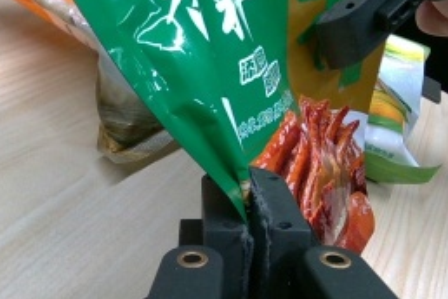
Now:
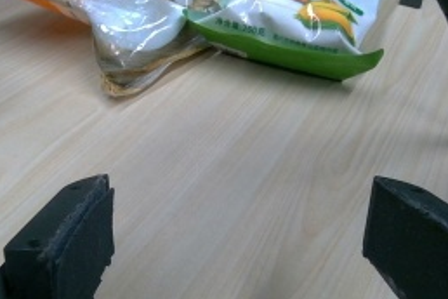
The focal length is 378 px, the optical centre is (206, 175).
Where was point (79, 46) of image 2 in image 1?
[67, 69]
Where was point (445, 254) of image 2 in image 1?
on the gripper
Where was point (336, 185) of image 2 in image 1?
out of view
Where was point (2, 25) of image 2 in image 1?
out of view
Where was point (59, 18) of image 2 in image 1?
[44, 23]
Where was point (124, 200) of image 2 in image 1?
out of view
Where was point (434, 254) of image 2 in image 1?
on the gripper
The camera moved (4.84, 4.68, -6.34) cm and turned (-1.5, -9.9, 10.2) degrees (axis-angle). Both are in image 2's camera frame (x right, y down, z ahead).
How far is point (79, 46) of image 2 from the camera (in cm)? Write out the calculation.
Same point in image 1: (67, 69)
Lens distortion: small
Without the rotation = (67, 69) rotated by (1.5, 9.9, -10.2) degrees = (120, 83)
Shift in x = 120 - 79 = 41 px
Pixels from centre = 120 - 206 = -86 px
Depth = (focal length * move right - pixels from centre * move ahead) / shift = (378 * 4.84 - (-86) * (-6.34)) / 41 = (1829.52 - 545.24) / 41 = 1284.28 / 41 = 31.3 cm
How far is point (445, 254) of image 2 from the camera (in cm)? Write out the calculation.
Same point in image 1: it moves with the camera, so can't triangulate
Estimated depth ≈ 7.4 cm
